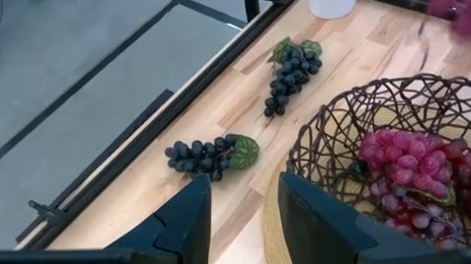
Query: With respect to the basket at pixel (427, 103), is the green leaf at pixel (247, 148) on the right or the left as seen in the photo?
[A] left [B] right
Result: A
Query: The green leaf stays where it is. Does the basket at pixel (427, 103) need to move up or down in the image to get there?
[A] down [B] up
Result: A
